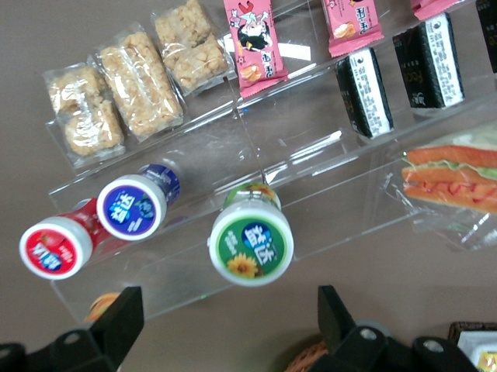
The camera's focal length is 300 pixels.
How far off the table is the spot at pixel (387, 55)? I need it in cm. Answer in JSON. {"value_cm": 3.2}
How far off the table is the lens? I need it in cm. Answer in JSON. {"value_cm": 40.8}
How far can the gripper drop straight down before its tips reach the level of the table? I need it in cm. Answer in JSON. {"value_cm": 27.0}
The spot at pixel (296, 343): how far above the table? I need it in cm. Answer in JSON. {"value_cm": 0.0}
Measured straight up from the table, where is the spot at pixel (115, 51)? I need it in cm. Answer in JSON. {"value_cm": 4.0}
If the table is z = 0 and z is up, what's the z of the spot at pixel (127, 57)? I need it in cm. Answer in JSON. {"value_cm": 4.3}
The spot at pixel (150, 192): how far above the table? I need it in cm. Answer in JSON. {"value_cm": 16.7}
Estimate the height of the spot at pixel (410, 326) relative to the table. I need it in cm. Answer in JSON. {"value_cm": 0.0}
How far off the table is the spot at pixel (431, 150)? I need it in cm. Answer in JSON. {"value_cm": 17.5}
